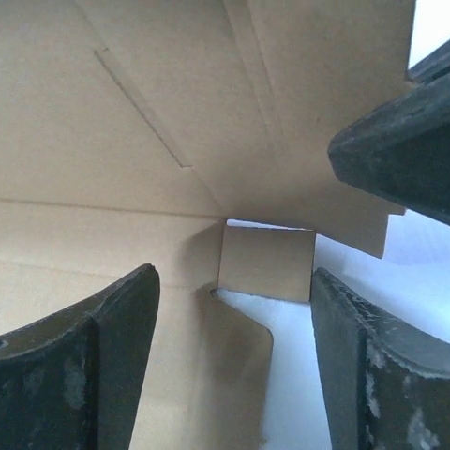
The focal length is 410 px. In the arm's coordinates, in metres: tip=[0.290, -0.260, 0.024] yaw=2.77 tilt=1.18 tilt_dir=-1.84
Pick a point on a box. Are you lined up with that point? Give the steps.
Box: pixel (266, 263)
Spot straight below the gripper: (242, 280)
Error right in the picture ≈ 0.010 m
Error up in the picture ≈ 0.006 m
Picture right, in the arm's axes = (cos(yaw), sin(yaw)) = (cos(2.77), sin(2.77)) = (-0.932, 0.363)
Picture up, in the arm's axes = (-sin(yaw), cos(yaw)) = (-0.363, -0.932)
Move = error right * picture right + error up * picture up = 0.010 * (-0.932, 0.363) + 0.006 * (-0.363, -0.932) = (-0.011, -0.002) m
Goal = tip + move = (0.290, -0.260) + (-0.011, -0.002) = (0.279, -0.262) m
Distance to move = sqrt((-0.011)^2 + (-0.002)^2) = 0.011 m
Lined up (within 0.02 m)? 0.011 < 0.02, so yes
